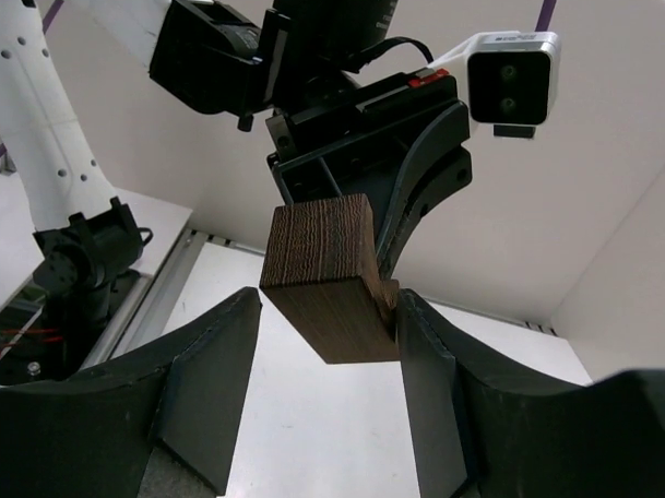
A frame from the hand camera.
Check: the point at [649, 341] nearer than 1 meter to camera? Return JSON.
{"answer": true}
How far is the point at [127, 289] from where the picture was taken in m? Return JSON.
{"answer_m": 0.557}
Which of the point at [487, 481] and the point at [74, 61] is at the front, depth-wise? Return JSON.
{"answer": "point at [487, 481]"}
the camera and the point at [163, 230] more than 1.4 meters apart? Return JSON.
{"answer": false}
Tell me if the point at [304, 461] is nearer to the camera than 0.27 meters. Return JSON.
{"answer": false}
Please determine how far apart the point at [649, 341] and the point at [127, 289] are. Give it in m. Return JSON.
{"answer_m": 0.758}
